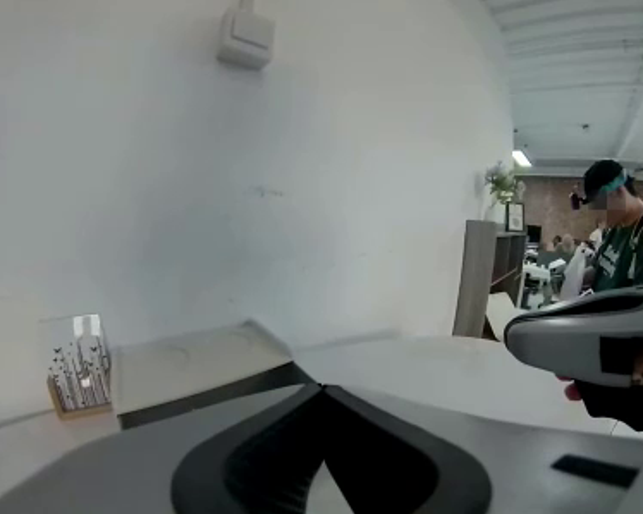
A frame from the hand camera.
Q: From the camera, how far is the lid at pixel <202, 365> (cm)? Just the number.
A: 32.3
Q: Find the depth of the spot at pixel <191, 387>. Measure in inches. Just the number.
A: 10.9
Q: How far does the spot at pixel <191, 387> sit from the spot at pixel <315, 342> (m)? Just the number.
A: 0.330
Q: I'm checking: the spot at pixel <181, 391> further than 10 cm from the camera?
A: yes
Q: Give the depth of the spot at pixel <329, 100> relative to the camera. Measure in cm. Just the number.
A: 50.5
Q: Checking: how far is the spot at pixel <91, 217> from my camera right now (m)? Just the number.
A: 0.284
